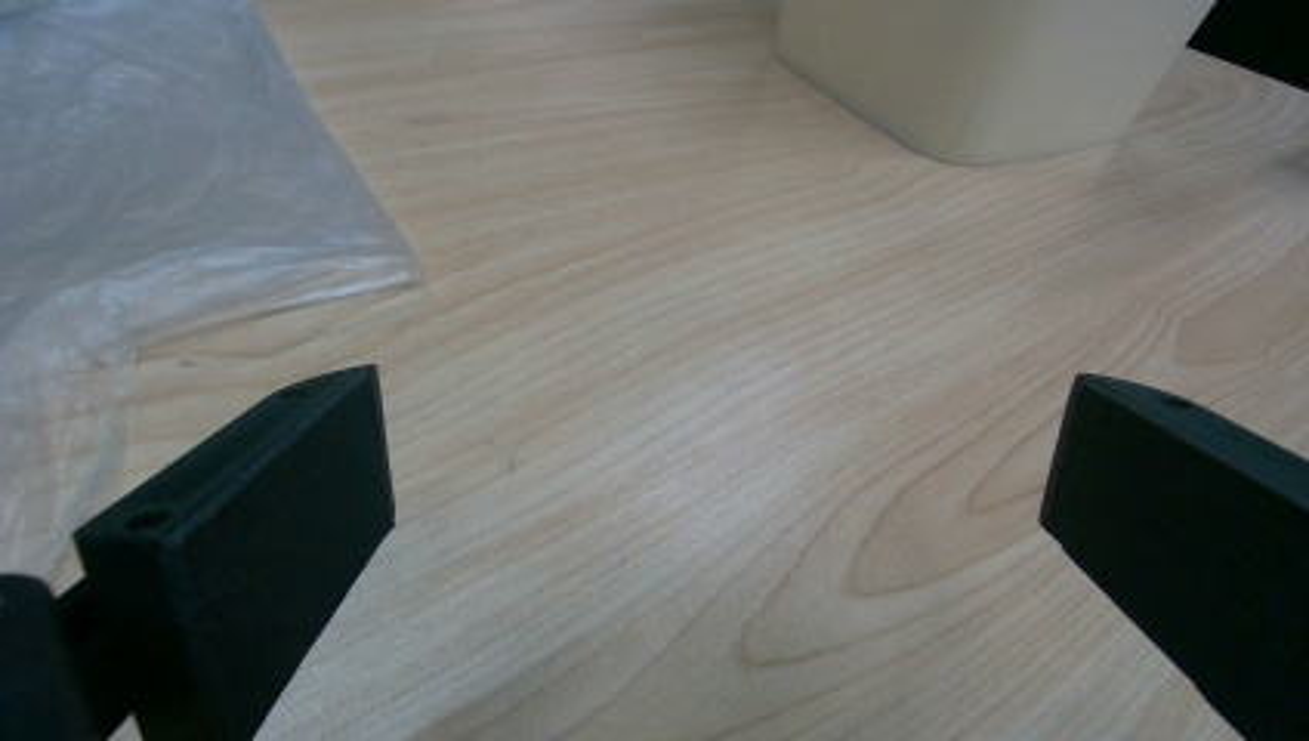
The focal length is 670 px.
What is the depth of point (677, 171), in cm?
25.2
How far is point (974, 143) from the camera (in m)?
0.277
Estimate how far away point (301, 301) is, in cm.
17.8
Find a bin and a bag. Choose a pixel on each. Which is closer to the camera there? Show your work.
Bin: pixel (989, 75), depth ≈ 25.5 cm
Bag: pixel (137, 186), depth ≈ 20.6 cm
Compare the depths: 20.6 < 25.5
Closer to the camera: bag
